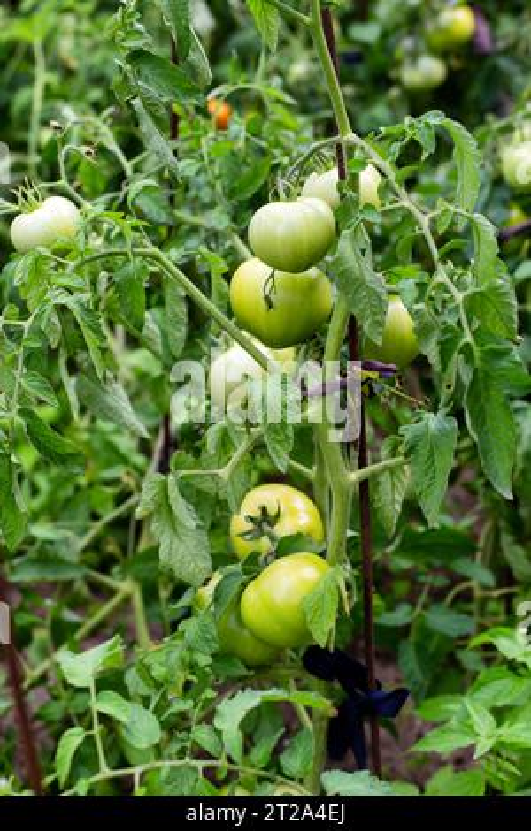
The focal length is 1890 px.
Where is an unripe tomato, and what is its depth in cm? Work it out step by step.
Location: (280, 303)
Endpoints: (230, 292), (330, 313)
Span in the image = sqrt((330 - 230)**2 + (313 - 292)**2) = 102 px
Actual span ~ 7.1 cm
Distance = focal length * actual span / span in the image = 1890 * 7.1 / 102 = 131.6 cm
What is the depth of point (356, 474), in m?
1.350
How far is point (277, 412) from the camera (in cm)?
125.1
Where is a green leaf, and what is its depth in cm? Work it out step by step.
Location: (491, 418)
Endpoints: (482, 347), (503, 495)
Span in the image = sqrt((503 - 482)**2 + (495 - 347)**2) = 149 px
Actual span ~ 9.4 cm
Distance = focal length * actual span / span in the image = 1890 * 9.4 / 149 = 119.2 cm
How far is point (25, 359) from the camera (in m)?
1.302
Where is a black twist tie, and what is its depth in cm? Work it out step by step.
Location: (354, 701)
Endpoints: (333, 651), (365, 766)
Span in the image = sqrt((365 - 333)**2 + (766 - 651)**2) = 119 px
Actual span ~ 8.8 cm
Distance = focal length * actual span / span in the image = 1890 * 8.8 / 119 = 139.8 cm
